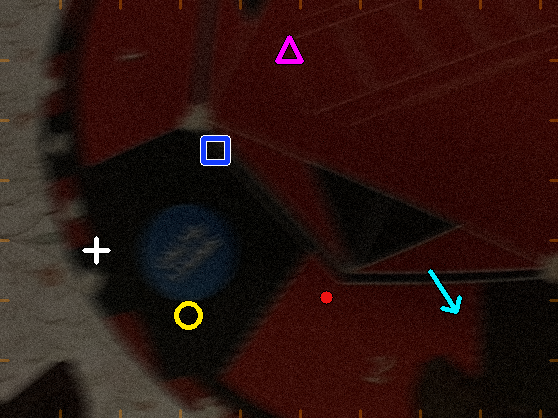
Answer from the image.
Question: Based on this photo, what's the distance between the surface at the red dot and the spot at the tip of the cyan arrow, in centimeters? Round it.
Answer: 7 cm

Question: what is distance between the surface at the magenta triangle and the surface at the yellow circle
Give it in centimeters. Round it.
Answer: 15 cm

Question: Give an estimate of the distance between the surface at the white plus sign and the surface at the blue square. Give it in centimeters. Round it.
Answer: 8 cm

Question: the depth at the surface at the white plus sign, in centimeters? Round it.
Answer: 21 cm

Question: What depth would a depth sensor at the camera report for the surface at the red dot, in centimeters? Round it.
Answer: 19 cm

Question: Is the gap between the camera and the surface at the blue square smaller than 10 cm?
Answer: nope

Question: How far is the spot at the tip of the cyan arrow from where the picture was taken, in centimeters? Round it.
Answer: 19 cm

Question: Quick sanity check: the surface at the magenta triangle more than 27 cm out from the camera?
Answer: nope

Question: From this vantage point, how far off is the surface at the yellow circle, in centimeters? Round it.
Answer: 20 cm

